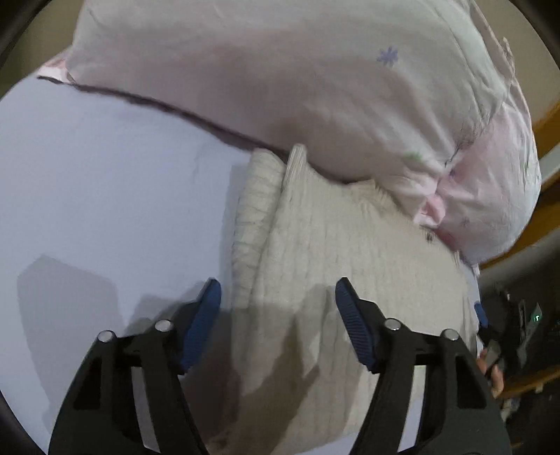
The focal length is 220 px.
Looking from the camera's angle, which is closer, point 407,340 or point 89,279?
point 407,340

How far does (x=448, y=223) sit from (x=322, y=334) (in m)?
0.397

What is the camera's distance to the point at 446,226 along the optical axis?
0.336m

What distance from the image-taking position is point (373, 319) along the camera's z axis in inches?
3.00

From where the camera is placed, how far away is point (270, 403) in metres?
0.079

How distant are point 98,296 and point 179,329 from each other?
76 millimetres

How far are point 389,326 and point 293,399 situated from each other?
59 mm

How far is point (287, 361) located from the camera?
0.306ft

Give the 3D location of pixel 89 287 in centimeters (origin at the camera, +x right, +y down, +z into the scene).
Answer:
(-11.2, 3.2, 9.6)

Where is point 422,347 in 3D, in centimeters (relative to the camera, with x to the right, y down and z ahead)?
(5.8, 4.3, 6.1)

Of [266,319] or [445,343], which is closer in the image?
[445,343]

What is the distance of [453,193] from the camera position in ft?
0.945

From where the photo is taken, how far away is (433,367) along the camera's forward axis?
55mm

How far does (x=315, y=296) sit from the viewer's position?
0.400ft

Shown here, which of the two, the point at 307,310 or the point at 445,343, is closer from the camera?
the point at 445,343

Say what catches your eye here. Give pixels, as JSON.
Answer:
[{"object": "pale sheet", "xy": [104, 182]}, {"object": "large pink-white flowered pillow", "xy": [315, 81]}, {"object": "cream ribbed knit garment", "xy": [335, 265]}]

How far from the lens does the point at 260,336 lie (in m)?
0.096
